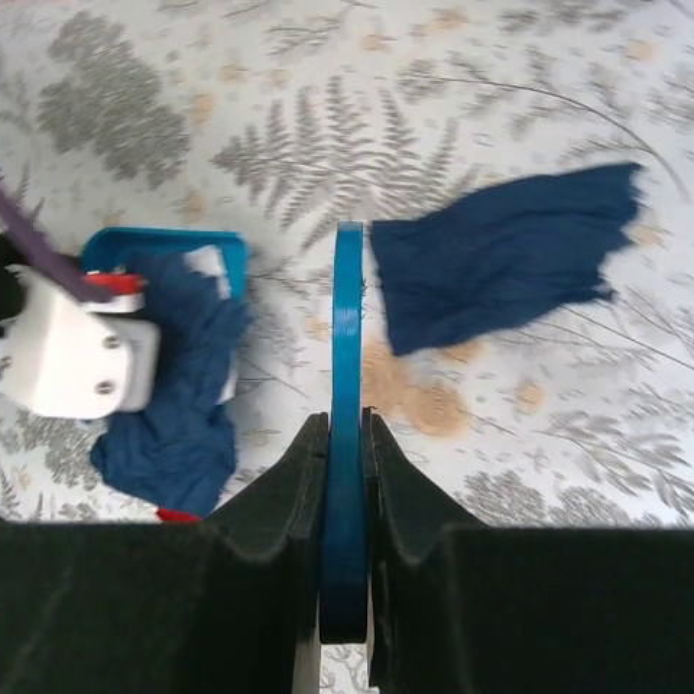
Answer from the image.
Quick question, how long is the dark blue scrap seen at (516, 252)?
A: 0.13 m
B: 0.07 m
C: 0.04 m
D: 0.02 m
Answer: A
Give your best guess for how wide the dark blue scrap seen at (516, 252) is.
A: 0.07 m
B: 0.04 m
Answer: A
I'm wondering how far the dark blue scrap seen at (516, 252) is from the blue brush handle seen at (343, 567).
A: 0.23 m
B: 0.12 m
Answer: A
